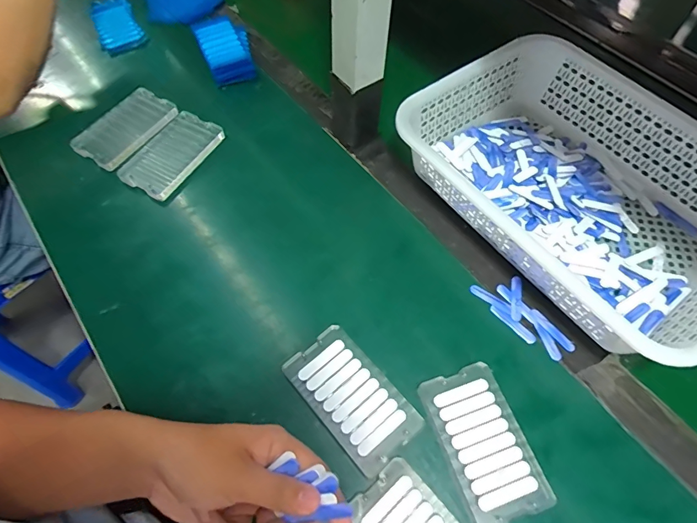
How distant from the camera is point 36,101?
55.8 cm

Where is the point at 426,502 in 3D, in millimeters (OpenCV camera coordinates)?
(62, 192, 338)

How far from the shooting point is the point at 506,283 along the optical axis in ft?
1.45

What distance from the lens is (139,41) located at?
2.045 feet

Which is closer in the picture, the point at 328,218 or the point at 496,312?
the point at 496,312

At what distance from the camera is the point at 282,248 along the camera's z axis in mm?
457

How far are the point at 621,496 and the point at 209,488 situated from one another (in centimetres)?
32.7

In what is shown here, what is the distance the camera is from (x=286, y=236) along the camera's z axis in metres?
0.46

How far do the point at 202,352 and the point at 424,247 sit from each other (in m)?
0.25

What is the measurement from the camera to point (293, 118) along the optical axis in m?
0.56

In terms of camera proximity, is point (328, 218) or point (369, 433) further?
point (328, 218)

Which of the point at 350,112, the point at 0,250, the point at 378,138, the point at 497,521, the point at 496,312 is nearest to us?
the point at 497,521

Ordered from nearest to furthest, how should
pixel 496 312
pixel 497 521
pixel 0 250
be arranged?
pixel 497 521 < pixel 496 312 < pixel 0 250

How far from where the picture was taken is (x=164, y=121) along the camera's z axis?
53.8cm

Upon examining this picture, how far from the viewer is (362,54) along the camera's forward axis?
0.42 m

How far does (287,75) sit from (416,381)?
0.45 m

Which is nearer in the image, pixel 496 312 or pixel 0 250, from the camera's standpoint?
pixel 496 312

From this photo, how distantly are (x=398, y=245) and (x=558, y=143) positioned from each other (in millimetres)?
262

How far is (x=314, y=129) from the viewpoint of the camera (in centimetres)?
54.2

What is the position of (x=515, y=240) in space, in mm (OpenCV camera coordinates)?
(173, -22, 438)

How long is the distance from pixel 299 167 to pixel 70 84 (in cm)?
35.5

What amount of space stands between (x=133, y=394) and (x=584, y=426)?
0.40 meters

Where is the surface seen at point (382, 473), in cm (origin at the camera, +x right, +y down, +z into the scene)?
(2.8, 17.5, 34.9)
